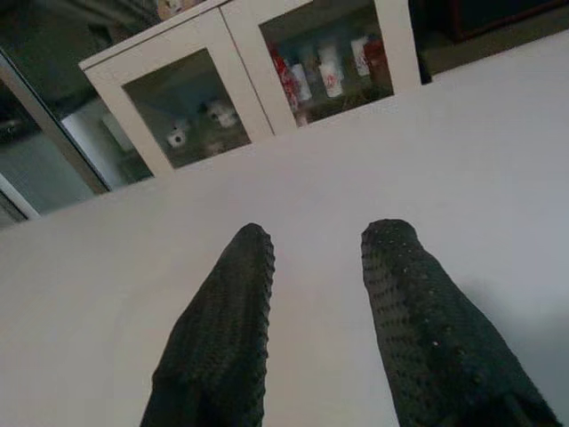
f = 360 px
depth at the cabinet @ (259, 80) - 84.3 cm
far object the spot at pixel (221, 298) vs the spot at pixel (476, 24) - the spot at pixel (476, 24)
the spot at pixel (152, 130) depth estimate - 93.3 cm
